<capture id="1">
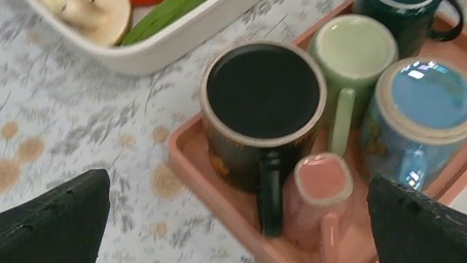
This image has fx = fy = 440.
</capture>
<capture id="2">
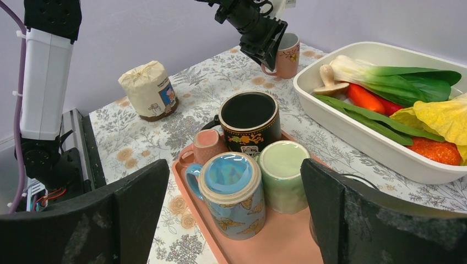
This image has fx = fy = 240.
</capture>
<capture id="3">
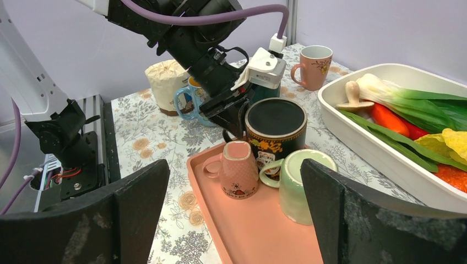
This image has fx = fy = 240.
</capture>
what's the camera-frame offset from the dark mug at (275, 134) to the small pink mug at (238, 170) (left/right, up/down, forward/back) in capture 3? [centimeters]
left by 5.7; down by 5.6; forward by 0.7
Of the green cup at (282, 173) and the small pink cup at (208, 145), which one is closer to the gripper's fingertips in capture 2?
green cup
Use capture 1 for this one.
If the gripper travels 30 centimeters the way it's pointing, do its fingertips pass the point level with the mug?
yes
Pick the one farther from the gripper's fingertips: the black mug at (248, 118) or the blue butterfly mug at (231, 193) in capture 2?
black mug
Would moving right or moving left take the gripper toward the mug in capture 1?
right
